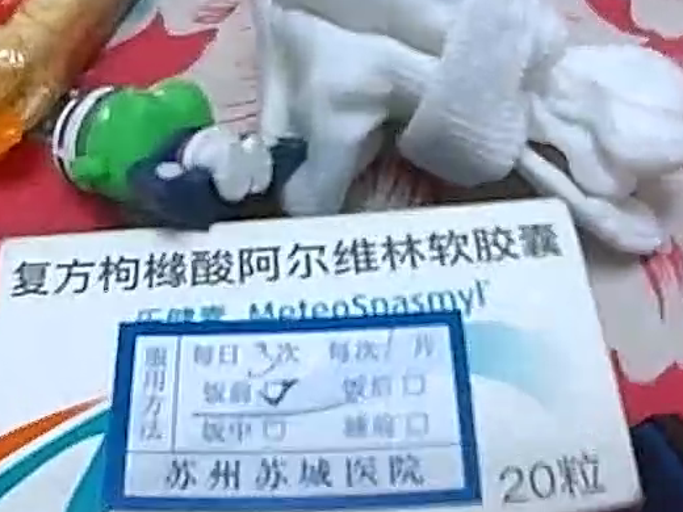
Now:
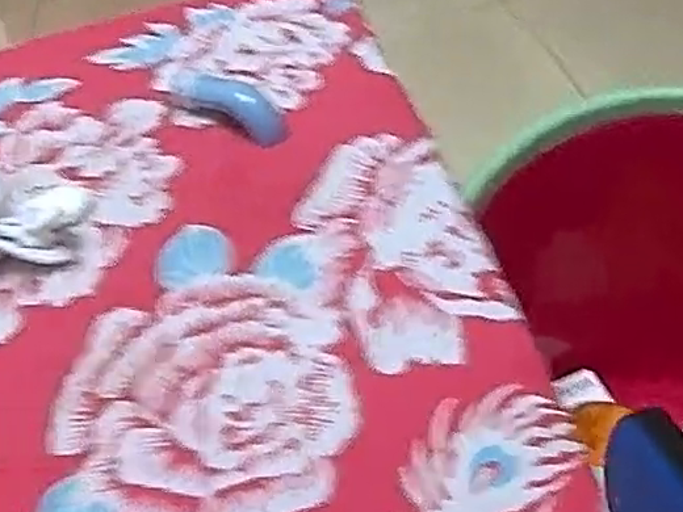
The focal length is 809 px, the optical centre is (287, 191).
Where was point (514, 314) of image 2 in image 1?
out of view
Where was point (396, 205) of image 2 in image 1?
out of view
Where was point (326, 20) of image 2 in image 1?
out of view
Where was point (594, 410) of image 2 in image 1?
out of view
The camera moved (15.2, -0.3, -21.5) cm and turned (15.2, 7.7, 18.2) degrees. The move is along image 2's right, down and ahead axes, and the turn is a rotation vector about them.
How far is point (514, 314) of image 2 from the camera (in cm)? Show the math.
In image 1: out of view, so can't triangulate
Depth by eye ≈ 29.0 cm
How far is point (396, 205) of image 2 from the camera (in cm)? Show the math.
In image 1: out of view, so can't triangulate
Depth by eye ≈ 34.5 cm
